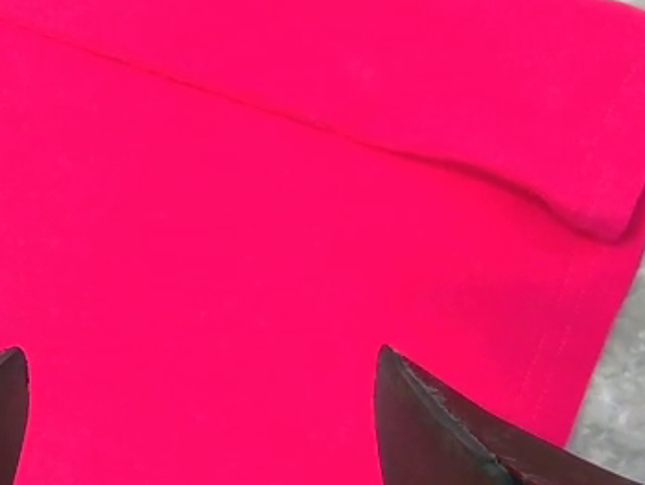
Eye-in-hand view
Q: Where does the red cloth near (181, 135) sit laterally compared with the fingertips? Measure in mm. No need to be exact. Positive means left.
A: +13
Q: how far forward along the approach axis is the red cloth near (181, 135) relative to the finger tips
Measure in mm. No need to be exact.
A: 154
